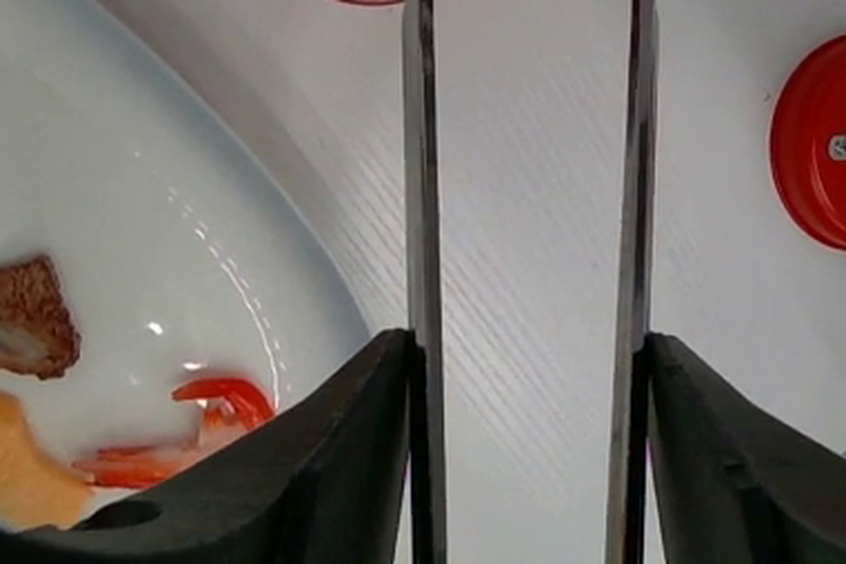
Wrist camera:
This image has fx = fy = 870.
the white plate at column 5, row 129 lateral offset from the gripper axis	8 in left
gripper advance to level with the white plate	6 in
